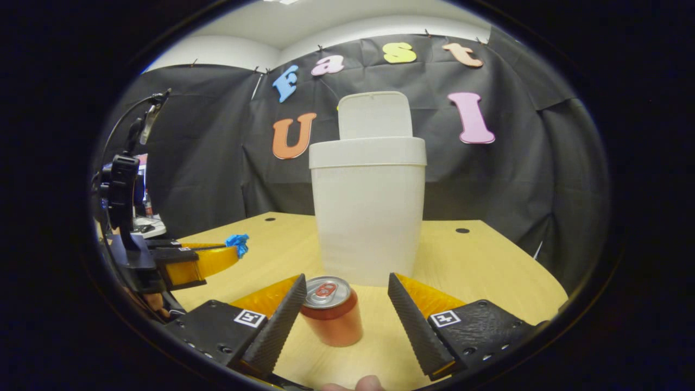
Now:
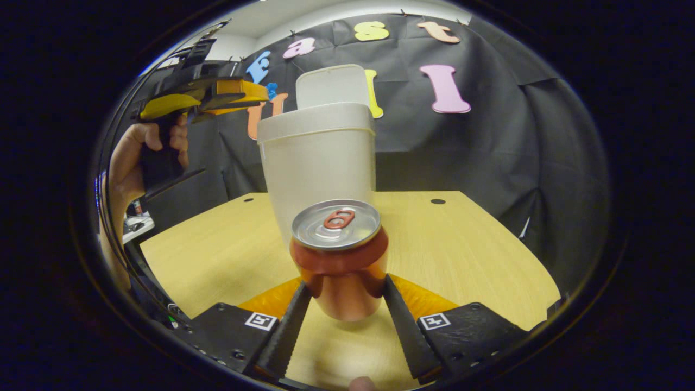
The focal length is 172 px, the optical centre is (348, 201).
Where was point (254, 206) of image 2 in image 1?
[278, 226]
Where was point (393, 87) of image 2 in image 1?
[423, 115]
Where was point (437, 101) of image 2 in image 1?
[464, 131]
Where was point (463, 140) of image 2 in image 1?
[486, 170]
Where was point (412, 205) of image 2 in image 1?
[438, 233]
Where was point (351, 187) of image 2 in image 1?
[406, 221]
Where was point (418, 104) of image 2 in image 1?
[446, 134]
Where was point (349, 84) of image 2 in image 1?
[393, 113]
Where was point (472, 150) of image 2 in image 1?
[494, 179]
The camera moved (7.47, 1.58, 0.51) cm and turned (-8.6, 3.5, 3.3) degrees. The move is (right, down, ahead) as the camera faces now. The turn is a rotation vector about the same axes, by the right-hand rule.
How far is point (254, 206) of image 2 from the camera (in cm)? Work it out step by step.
In image 1: (278, 226)
Lens distortion: too large to triangulate
Estimated depth: about 68.8 cm
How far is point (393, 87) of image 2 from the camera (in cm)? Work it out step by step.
In image 1: (423, 115)
Lens distortion: too large to triangulate
Estimated depth: about 55.3 cm
